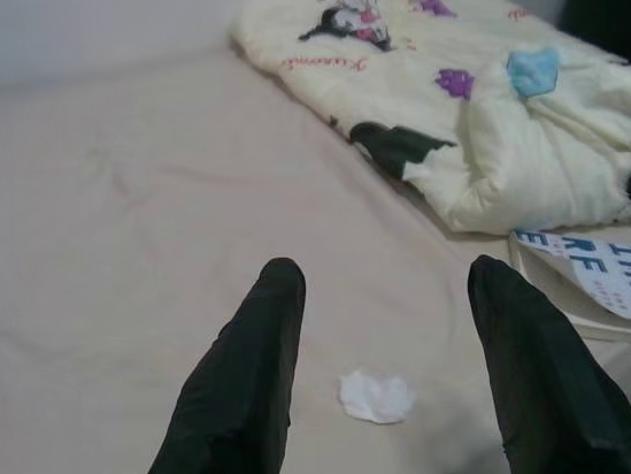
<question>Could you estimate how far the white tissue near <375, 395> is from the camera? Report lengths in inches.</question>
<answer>18.0</answer>
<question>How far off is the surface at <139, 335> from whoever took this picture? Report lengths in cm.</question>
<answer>49.2</answer>
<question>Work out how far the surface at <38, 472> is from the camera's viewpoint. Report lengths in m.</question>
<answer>0.396</answer>
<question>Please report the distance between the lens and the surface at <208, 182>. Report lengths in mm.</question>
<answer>672</answer>
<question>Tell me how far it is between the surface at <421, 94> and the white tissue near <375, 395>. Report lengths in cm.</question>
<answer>51.3</answer>
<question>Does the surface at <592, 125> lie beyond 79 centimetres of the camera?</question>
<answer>no</answer>
